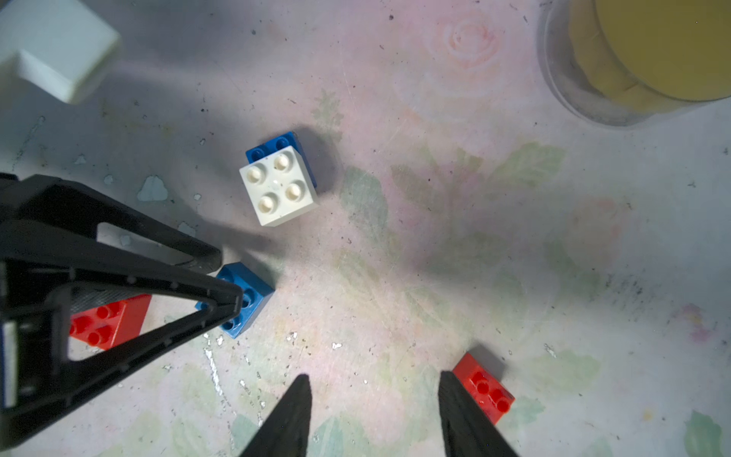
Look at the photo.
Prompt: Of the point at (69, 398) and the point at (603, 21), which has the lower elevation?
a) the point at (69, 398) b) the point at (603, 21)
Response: b) the point at (603, 21)

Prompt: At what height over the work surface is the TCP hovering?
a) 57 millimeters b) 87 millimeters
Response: b) 87 millimeters

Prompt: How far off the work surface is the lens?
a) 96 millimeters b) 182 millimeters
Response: b) 182 millimeters

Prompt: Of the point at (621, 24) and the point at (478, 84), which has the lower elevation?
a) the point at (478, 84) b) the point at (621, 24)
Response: a) the point at (478, 84)

